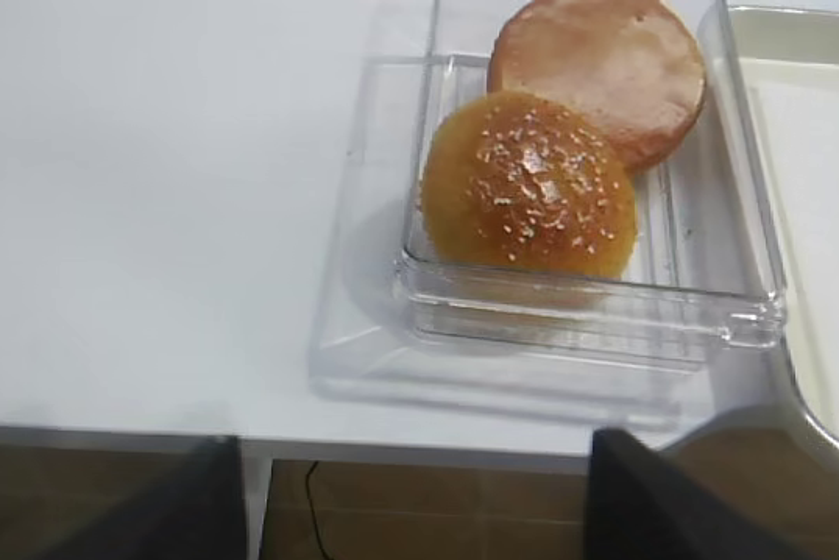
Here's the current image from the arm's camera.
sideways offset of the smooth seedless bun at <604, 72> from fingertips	Right by 8.9 centimeters
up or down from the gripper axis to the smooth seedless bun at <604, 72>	Up
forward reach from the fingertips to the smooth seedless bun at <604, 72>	25.8 centimeters
